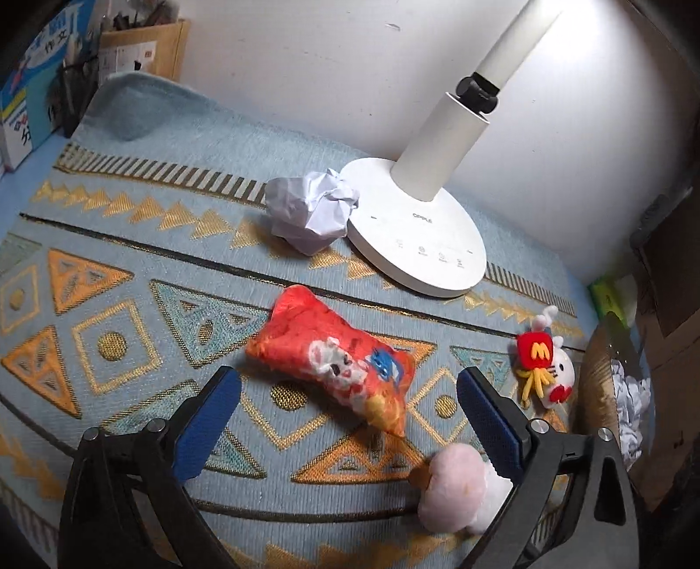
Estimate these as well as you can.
### Need depth of the spot at pixel (444, 148) from the camera. Answer in cm. Round it. Use a full sentence.
The camera is separated from the spot at pixel (444, 148) by 19 centimetres.

### Which is nearer to the camera, would you say: the red snack bag seen at (337, 357) or the spot at pixel (351, 118)? Use a full sentence.
For the red snack bag seen at (337, 357) versus the spot at pixel (351, 118), closer to the camera is the red snack bag seen at (337, 357).

### Distance, the patterned cloth seen at (131, 280) to the red snack bag seen at (337, 357)? Answer in cm. Round it. Use a full sentence.
Measured in 3D, the distance from the patterned cloth seen at (131, 280) to the red snack bag seen at (337, 357) is 12 centimetres.

### How much distance separates the camera from the patterned cloth seen at (131, 280)? Answer in cm. Round it. Use a full sentence.
In camera coordinates, the patterned cloth seen at (131, 280) has a depth of 12 centimetres.

### Now determine: the spot at pixel (191, 427) or the spot at pixel (144, 138), which is farther from the camera? Use a full sentence.
Of the spot at pixel (191, 427) and the spot at pixel (144, 138), the more distant from the viewpoint is the spot at pixel (144, 138).

